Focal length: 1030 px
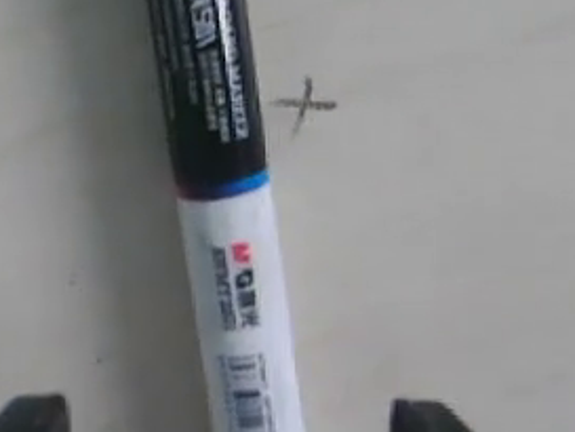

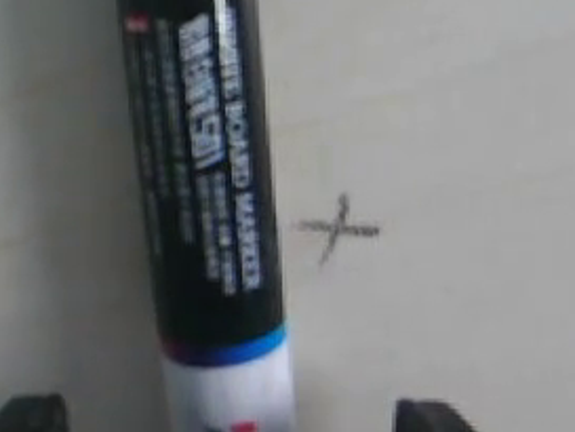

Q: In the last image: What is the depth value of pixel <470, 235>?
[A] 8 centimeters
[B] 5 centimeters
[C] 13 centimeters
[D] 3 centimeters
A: [C]
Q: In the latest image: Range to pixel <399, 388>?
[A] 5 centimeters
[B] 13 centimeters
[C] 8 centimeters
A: [B]
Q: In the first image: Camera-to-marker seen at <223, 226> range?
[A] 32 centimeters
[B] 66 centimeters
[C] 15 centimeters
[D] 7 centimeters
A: [C]
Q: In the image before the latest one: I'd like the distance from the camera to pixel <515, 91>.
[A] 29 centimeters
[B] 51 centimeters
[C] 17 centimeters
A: [C]
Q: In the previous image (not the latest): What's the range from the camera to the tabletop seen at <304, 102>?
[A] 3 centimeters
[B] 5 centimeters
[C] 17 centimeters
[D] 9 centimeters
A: [C]
